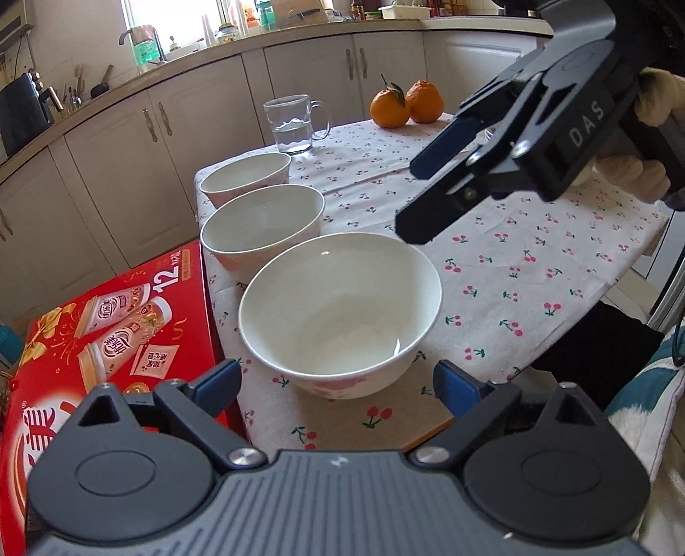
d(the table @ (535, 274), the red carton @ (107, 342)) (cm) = 42.7
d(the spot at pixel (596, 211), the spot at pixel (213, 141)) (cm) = 120.9
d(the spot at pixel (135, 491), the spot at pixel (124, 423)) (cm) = 2.7
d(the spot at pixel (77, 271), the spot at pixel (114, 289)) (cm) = 109.9
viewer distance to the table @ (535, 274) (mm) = 228
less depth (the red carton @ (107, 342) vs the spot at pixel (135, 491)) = spot at pixel (135, 491)
